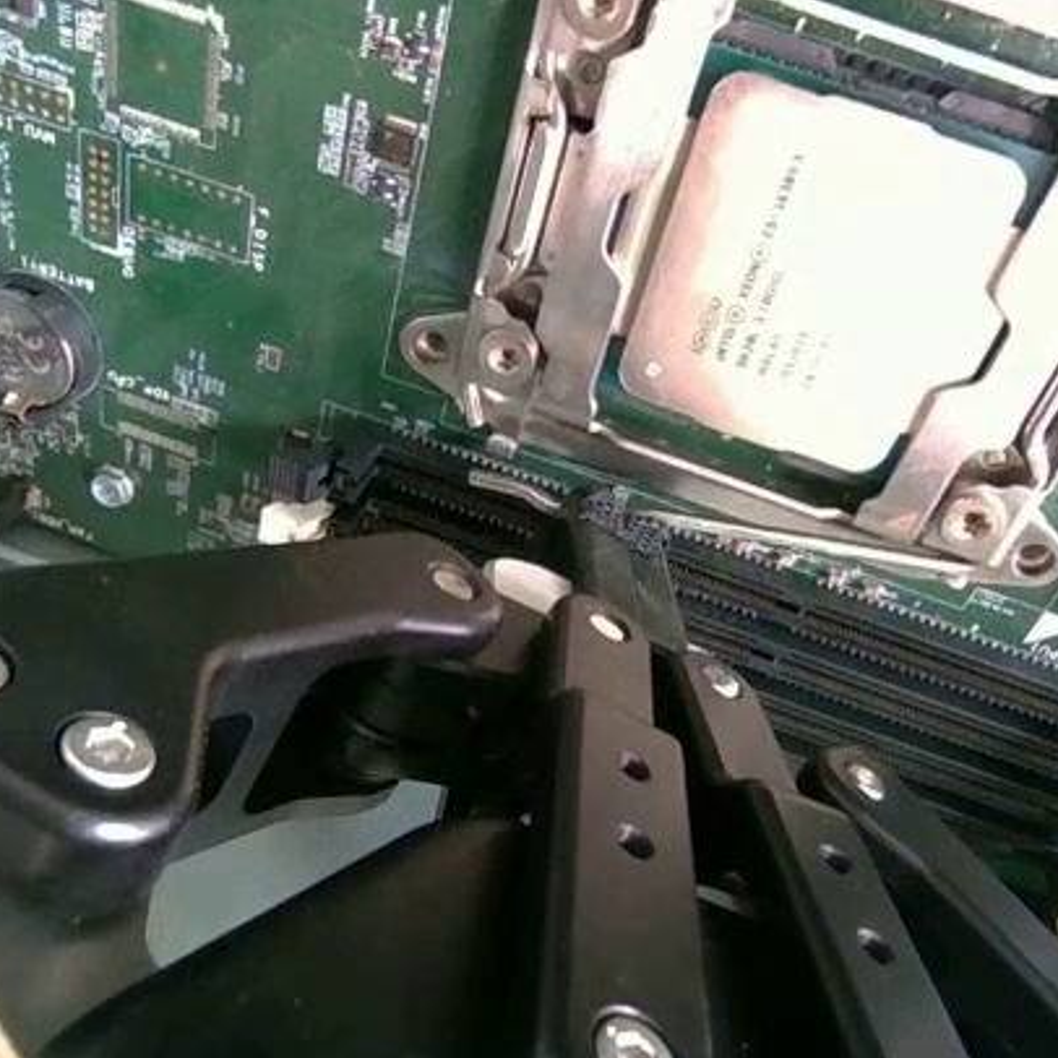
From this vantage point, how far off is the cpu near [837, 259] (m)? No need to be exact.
Around 0.13 m
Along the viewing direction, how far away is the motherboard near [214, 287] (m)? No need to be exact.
Around 0.16 m
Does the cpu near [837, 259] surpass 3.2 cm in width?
Yes
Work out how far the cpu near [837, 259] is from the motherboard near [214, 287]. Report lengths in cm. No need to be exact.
Around 9 cm
